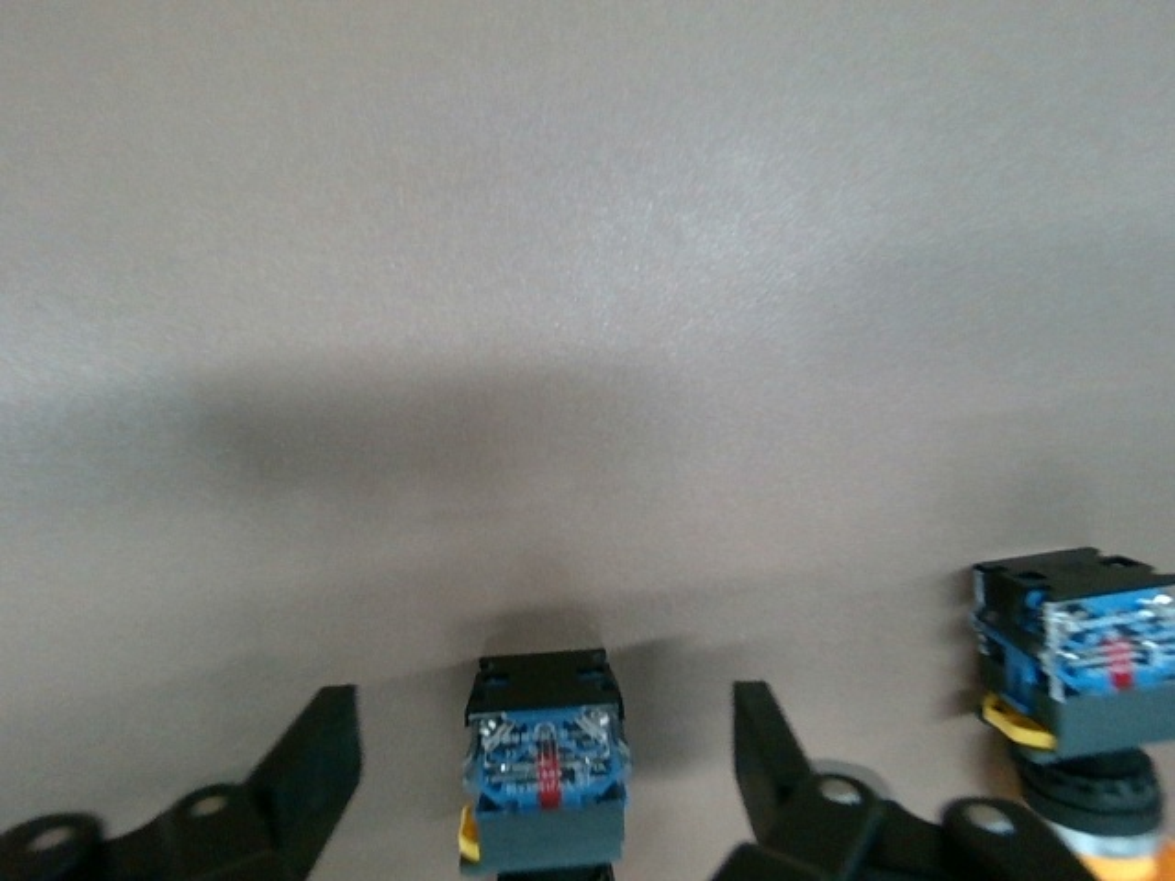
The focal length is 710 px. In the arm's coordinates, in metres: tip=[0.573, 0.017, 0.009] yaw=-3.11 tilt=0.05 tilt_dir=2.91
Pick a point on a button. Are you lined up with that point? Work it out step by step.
Button: at (546, 771)
Spot straight below the gripper: (544, 701)
Gap right in the picture ≈ 0.001 m
Gap up in the picture ≈ -0.008 m
Picture right, in the arm's axes = (cos(yaw), sin(yaw)) = (cos(-3.11), sin(-3.11)) = (-1.000, -0.032)
Picture up, in the arm's axes = (-sin(yaw), cos(yaw)) = (0.032, -1.000)
Move = gap right × picture right + gap up × picture up = 0.001 × (-1.000, -0.032) + (-0.008) × (0.032, -1.000) = (-0.001, 0.008) m
Goal = tip + move = (0.573, 0.017) + (-0.001, 0.008) = (0.572, 0.025) m
Length of the move = √((-0.001)² + 0.008²) = 0.008 m
Lined up (within 0.02 m)? 0.008 < 0.02, so yes
